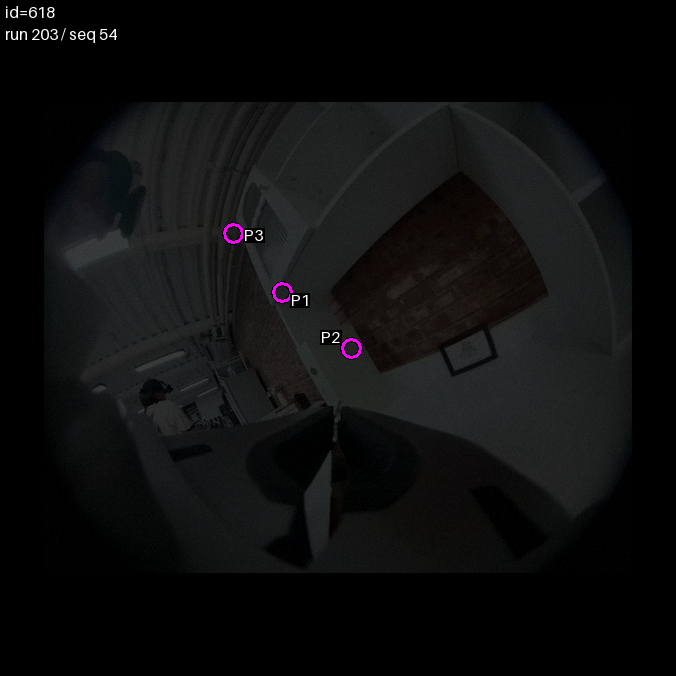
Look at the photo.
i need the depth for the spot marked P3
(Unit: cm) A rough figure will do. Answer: 101 centimetres.
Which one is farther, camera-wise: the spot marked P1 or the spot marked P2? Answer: The spot marked P2.
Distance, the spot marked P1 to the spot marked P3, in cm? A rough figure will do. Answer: 141 centimetres.
